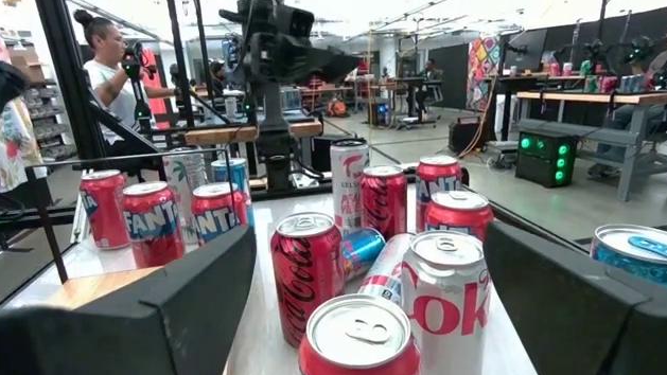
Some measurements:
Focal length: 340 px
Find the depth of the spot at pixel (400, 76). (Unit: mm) It's 5124mm away.
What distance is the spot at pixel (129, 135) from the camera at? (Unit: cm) Around 68.4cm.
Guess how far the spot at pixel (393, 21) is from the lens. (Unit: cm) Estimated at 490.2cm.
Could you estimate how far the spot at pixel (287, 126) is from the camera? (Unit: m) Close to 0.722m.
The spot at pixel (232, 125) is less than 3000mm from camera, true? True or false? true
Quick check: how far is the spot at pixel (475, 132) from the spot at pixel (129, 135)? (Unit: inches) Estimated: 168.4in.
